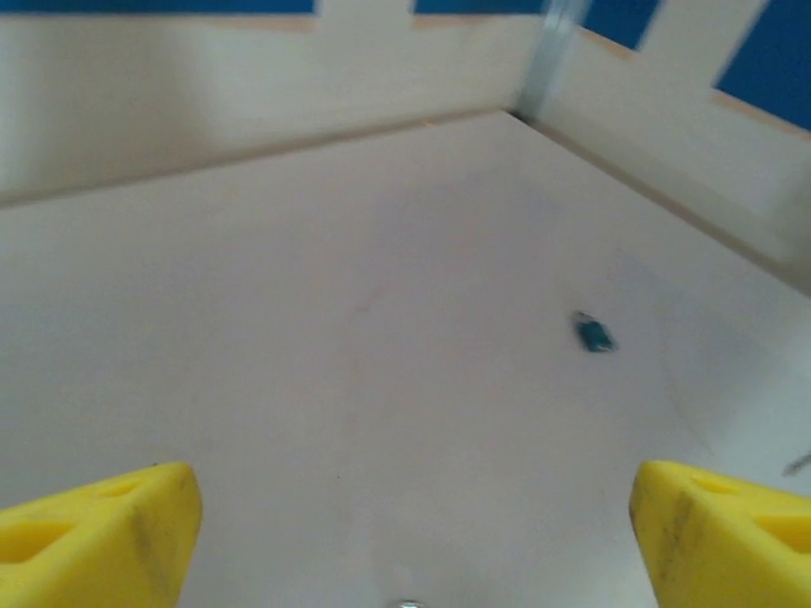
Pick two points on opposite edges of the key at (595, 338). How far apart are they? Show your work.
True size ≈ 4.4 cm
Endpoints: (573, 315), (608, 351)
Size in the image = √((608 − 573)² + (351 − 315)²) = 50 px
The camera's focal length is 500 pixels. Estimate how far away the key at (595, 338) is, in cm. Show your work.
Depth = focal length × true size / size in the image = 500 × 4.4 / 50 = 44.0 cm
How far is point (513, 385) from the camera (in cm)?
36.4
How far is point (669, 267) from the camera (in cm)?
52.7
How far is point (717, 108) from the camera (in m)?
0.610
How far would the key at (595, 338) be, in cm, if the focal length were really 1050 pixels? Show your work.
Depth = focal length × true size / size in the image = 1050 × 4.4 / 50 = 92.4 cm
